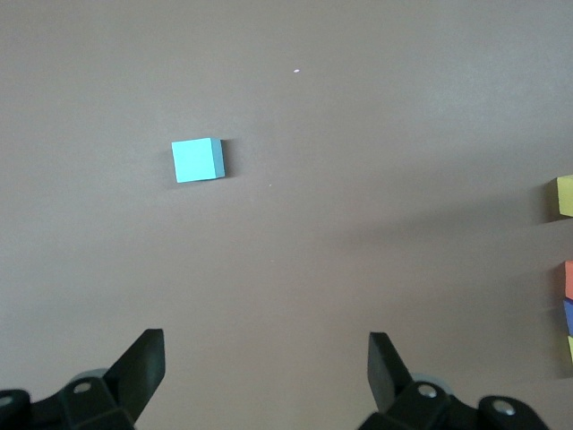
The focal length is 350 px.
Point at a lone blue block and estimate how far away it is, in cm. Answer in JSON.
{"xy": [196, 160], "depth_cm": 50.4}
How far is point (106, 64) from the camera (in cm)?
54.9
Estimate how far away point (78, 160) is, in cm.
57.6
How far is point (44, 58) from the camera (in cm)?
55.2
